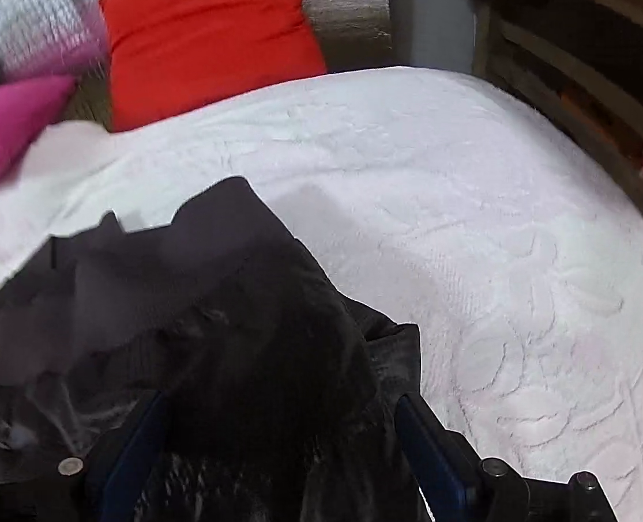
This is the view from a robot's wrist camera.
depth to pixel x=57, y=264: 0.274m
which farther pixel x=72, y=222 vs pixel x=72, y=87: pixel x=72, y=87
pixel x=72, y=222 → pixel x=106, y=197 length: 0.056m
pixel x=106, y=197 depth: 0.364m
